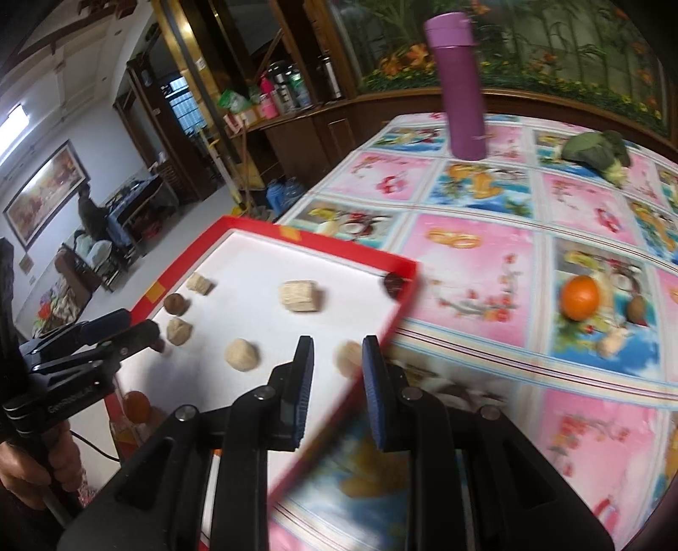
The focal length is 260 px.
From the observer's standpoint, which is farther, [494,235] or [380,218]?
[380,218]

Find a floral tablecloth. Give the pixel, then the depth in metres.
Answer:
(487,254), 0.200 metres

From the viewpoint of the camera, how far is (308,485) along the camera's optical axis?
12.2cm

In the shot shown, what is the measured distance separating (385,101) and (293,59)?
2.000 feet

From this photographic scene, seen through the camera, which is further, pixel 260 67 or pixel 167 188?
pixel 167 188

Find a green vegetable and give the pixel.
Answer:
(598, 153)

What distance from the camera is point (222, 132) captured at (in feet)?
5.753

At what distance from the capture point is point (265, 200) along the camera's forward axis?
6.890ft

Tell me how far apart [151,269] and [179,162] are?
157.7 centimetres

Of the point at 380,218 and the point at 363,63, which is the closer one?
the point at 380,218

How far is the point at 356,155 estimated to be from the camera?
0.405 m

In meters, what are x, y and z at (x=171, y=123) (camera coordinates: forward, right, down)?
(2.517, -2.207, -2.095)

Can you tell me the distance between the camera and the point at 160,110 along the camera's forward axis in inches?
90.63

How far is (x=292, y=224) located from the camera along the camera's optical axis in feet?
1.024

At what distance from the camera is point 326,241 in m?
0.231

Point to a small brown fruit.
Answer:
(636,310)

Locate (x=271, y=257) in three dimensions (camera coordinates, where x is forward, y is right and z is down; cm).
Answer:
(27.1, -6.8, -2.3)

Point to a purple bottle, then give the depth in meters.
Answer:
(460, 85), 0.244 meters

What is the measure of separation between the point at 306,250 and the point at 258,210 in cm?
198.8

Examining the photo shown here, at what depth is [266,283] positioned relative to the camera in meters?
0.245

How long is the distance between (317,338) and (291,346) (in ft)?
0.068
